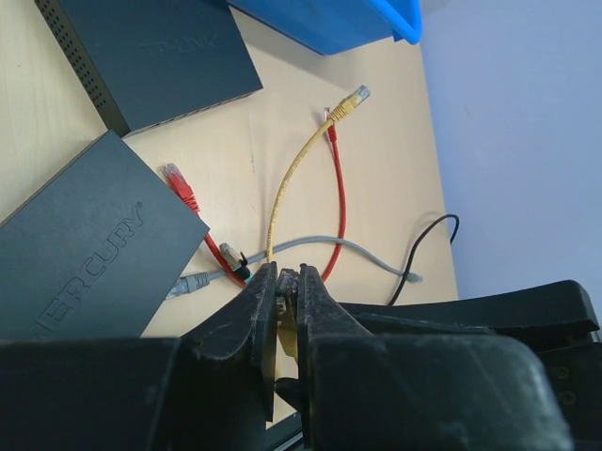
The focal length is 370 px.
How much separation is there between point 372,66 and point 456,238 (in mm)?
428

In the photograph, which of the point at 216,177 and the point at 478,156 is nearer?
the point at 216,177

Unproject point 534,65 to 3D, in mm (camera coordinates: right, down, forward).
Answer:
(466, -334, 733)

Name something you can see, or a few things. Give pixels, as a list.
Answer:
- thin black cable (415,246)

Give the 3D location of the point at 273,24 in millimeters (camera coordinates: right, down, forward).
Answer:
(-34, -234, 415)

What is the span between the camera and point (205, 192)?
0.319m

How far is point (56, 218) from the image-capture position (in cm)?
20.6

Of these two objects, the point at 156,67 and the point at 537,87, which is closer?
the point at 156,67

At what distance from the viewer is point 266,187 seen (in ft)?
1.250

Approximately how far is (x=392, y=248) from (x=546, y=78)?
48.9 centimetres

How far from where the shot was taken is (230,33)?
33.2 centimetres

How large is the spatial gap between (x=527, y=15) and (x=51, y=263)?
92.3 centimetres

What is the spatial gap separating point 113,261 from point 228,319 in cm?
17.2

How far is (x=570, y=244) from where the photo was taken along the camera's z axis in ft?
2.307

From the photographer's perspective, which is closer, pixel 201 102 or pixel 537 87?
pixel 201 102

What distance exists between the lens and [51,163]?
228mm

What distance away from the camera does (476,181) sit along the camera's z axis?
2.643 feet

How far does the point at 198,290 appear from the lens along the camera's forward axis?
30.0cm
